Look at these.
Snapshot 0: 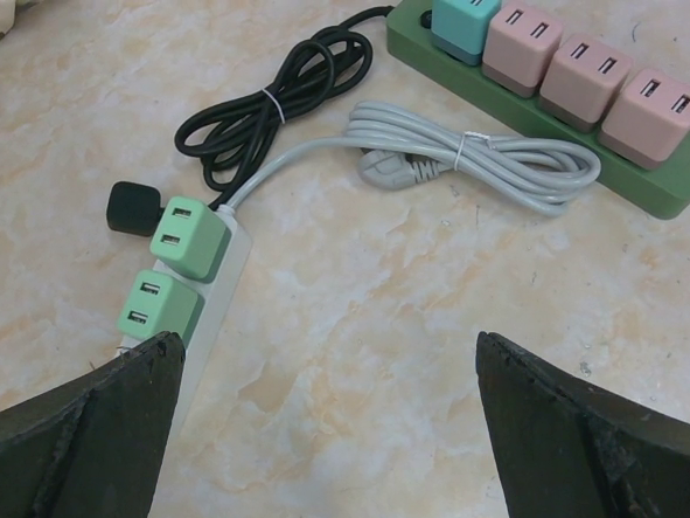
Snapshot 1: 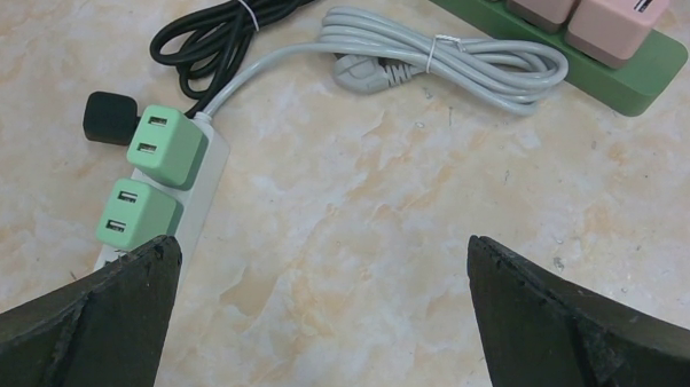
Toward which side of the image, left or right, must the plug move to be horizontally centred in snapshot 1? left
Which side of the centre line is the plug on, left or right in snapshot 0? right
